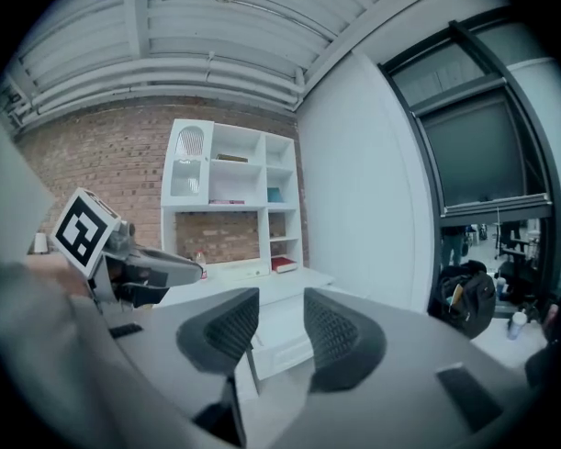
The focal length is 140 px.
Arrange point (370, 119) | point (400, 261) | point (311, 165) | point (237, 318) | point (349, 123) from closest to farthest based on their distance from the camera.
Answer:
point (237, 318)
point (400, 261)
point (370, 119)
point (349, 123)
point (311, 165)

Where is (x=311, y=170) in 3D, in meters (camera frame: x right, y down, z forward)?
(0.334, -0.579, 1.402)

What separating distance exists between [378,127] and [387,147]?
6.94 inches

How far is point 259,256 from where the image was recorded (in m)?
1.288

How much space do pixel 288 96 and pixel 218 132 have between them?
0.921 m

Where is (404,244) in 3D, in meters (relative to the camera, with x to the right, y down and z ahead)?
(0.747, 0.125, 0.669)

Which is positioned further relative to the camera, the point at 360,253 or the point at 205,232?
the point at 205,232

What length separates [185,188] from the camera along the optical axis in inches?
29.90

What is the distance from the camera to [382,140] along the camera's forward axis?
0.723 metres

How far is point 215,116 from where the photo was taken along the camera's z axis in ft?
3.711

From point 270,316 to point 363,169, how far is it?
3.709 ft

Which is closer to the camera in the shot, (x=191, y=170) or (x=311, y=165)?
(x=191, y=170)

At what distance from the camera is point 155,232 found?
0.898 m

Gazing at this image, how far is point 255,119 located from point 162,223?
1.416m

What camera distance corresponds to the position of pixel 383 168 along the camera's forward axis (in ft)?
2.479

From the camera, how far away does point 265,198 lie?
1.021 meters

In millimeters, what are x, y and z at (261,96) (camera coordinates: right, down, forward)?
(-211, -1395, 1182)

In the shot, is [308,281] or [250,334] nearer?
[250,334]

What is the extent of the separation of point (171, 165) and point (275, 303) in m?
1.042

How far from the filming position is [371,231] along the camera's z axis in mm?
865

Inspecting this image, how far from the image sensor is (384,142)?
0.718 m

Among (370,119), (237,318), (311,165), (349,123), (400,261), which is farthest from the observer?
(311,165)

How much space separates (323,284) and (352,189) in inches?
28.57
